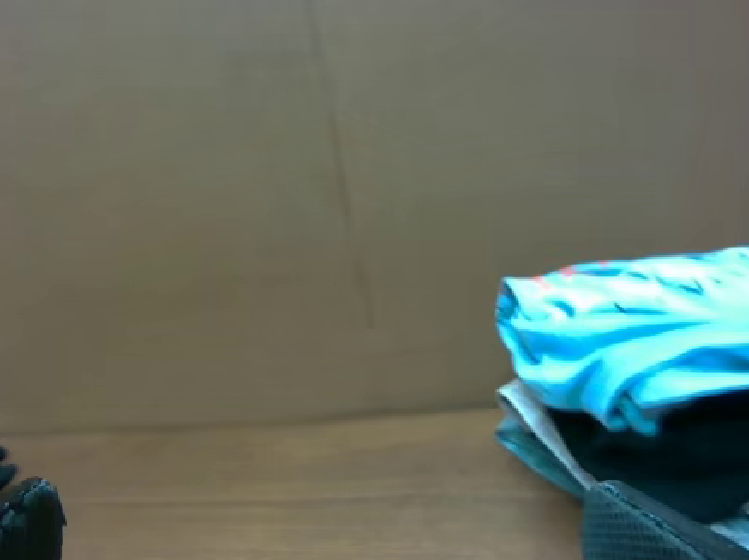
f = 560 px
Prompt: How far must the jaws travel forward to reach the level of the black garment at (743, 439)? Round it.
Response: 8 inches

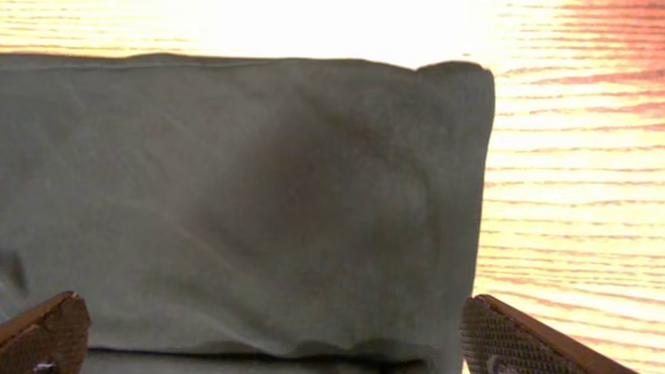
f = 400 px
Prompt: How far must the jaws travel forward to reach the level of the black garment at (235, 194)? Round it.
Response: 6 inches

